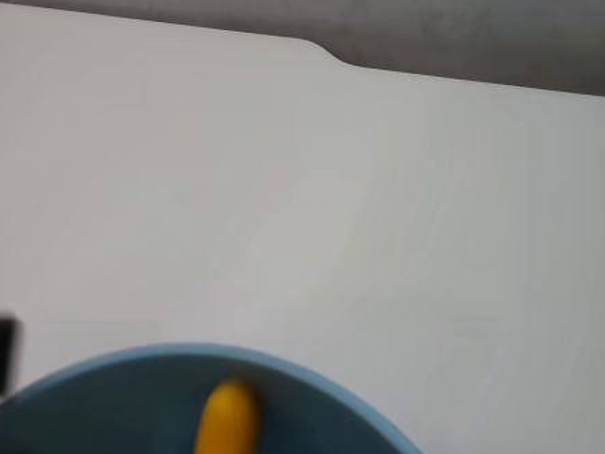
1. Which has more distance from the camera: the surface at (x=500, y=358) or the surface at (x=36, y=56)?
the surface at (x=36, y=56)
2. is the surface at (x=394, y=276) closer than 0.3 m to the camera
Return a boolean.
false
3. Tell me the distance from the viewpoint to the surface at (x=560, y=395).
0.338 m
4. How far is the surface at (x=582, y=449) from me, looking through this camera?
0.318 m
